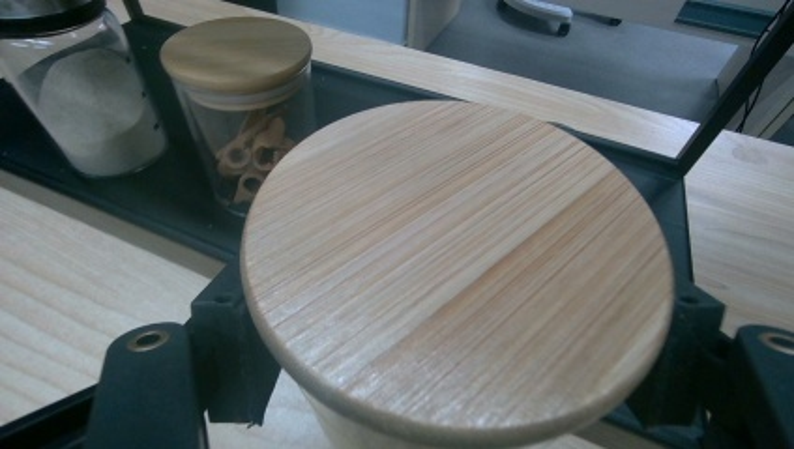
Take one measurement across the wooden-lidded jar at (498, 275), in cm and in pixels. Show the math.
Physical size ≈ 7.4 cm
Edges: (242, 275), (671, 275)
Size in pixels = 671 - 242 = 429 px
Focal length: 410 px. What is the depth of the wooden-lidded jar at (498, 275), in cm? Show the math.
Distance from the camera = focal length × physical size / size in pixels = 410 × 7.4 / 429 = 7.1 cm
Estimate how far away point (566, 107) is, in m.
0.333
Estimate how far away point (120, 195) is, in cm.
22.4
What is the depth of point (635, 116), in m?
0.332
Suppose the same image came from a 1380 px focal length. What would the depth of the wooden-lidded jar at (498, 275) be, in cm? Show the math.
Distance from the camera = focal length × physical size / size in pixels = 1380 × 7.4 / 429 = 23.8 cm
